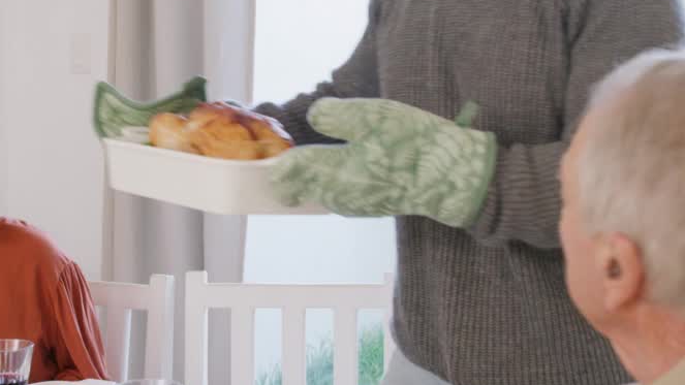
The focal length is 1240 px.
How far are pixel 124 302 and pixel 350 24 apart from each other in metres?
1.53

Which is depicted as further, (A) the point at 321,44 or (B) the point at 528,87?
(A) the point at 321,44

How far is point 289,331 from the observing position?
223 centimetres

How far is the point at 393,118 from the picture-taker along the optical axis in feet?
4.73

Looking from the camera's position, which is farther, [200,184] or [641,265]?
[200,184]

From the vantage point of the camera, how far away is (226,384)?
3.51 m

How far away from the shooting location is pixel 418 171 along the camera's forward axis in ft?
4.73

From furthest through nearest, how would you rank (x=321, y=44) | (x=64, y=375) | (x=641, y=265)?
(x=321, y=44), (x=64, y=375), (x=641, y=265)

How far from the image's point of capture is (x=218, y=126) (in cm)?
148

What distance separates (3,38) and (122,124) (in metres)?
2.69

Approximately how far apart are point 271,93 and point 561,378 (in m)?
2.33

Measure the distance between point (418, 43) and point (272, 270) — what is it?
2176 mm

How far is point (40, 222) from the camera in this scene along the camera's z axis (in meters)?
4.07

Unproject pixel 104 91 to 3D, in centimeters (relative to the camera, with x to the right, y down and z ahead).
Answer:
(-31, -13, 160)

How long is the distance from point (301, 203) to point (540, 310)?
343mm

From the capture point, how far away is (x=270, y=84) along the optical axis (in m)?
3.76

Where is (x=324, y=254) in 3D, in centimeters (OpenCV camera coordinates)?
(-5, 19, 373)

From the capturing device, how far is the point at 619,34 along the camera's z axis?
1.47m

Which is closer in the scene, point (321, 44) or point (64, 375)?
point (64, 375)

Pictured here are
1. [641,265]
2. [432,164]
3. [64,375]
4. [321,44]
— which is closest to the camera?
[641,265]

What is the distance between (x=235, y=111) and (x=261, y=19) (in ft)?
7.55

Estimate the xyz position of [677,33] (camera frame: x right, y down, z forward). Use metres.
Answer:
(0.39, -0.19, 1.47)

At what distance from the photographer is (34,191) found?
4.07m
